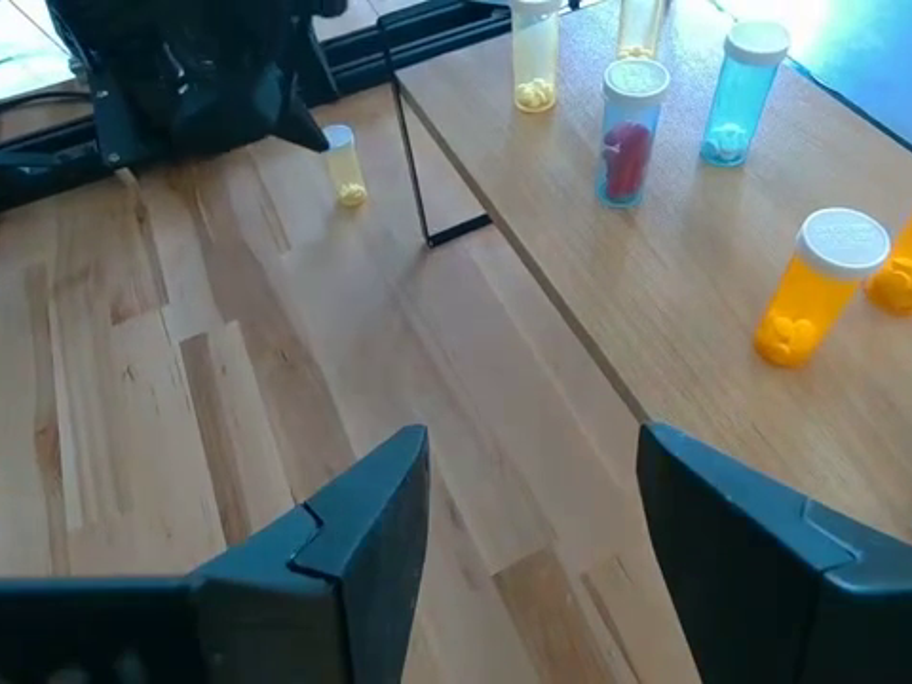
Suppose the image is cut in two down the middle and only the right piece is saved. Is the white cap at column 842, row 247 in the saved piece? Yes.
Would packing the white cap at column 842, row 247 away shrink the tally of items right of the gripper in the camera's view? Yes.
